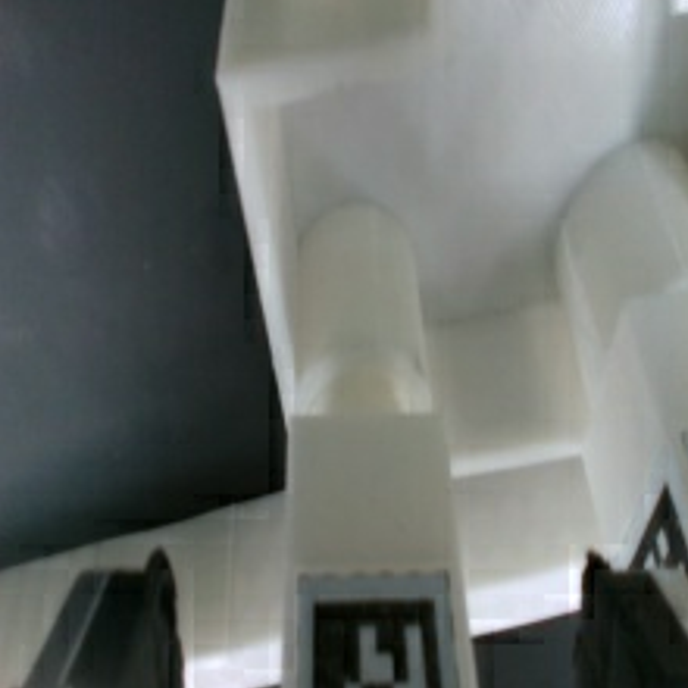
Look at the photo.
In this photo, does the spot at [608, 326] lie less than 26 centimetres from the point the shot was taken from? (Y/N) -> Y.
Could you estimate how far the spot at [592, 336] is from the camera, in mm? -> Approx. 121 millimetres.
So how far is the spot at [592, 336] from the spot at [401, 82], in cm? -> Approx. 5.9 centimetres.
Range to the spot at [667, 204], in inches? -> Approx. 4.3 inches.
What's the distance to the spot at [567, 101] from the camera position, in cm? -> Approx. 11.1 centimetres.
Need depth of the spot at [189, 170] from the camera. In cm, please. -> Approx. 11.4 centimetres.
